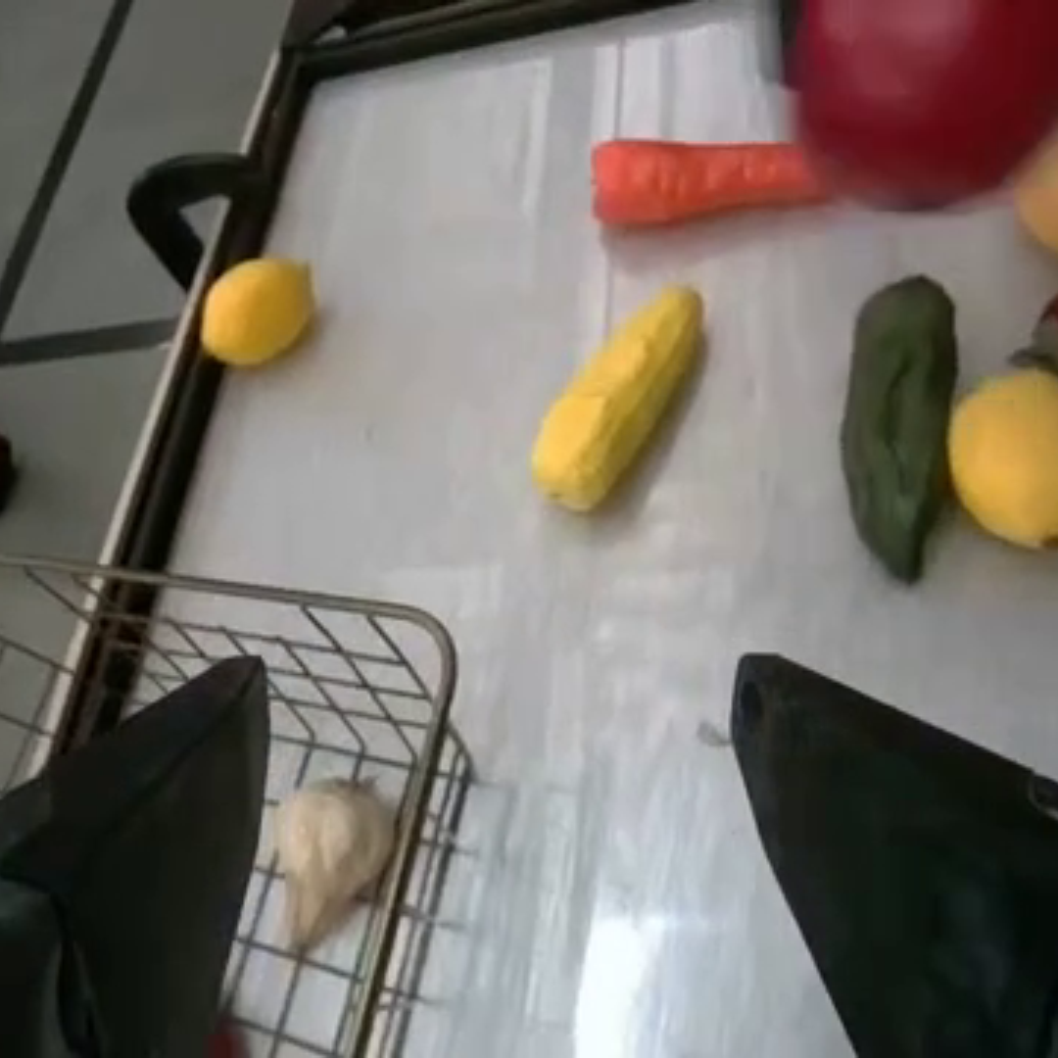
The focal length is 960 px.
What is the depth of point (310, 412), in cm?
52.2
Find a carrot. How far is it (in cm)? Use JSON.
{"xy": [712, 180], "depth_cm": 46.2}
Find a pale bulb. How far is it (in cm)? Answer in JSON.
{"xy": [339, 841], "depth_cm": 37.3}
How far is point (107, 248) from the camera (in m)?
2.152
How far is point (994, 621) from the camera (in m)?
0.353
